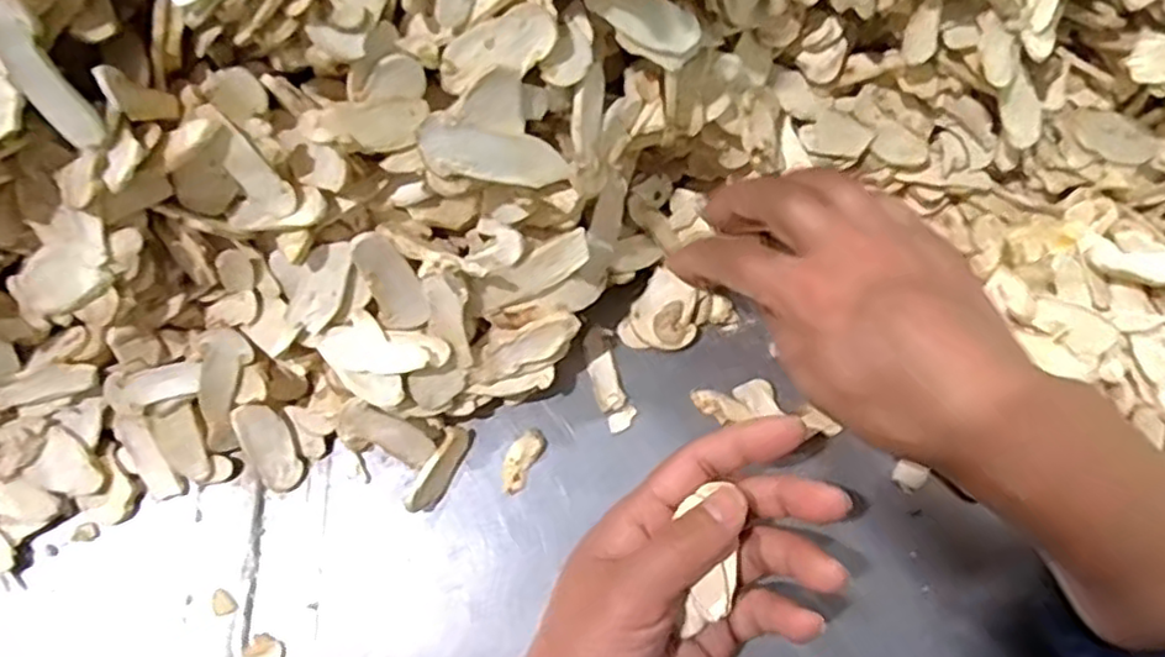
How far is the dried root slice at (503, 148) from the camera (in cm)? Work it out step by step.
Opposite edges: (418, 141), (569, 172)
Physical span ≈ 6.0 cm
Span in pixels = √((569 − 418)² + (172 − 141)²) = 154 px
Focal length ≈ 770 px
Depth = focal length × physical span ÷ span in pixels = 770 × 6.0 ÷ 154 = 30.0 cm
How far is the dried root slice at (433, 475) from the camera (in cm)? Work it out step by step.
Opposite edges: (462, 427), (414, 512)
Physical span ≈ 4.6 cm
Span in pixels = √((462 − 414)² + (512 − 427)²) = 98 px
Depth = focal length × physical span ÷ span in pixels = 770 × 4.6 ÷ 98 = 36.1 cm
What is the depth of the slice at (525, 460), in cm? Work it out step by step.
Opposite edges: (537, 430), (504, 491)
Physical span ≈ 3.4 cm
Span in pixels = √((537 − 504)² + (491 − 430)²) = 69 px
Depth = focal length × physical span ÷ span in pixels = 770 × 3.4 ÷ 69 = 37.9 cm
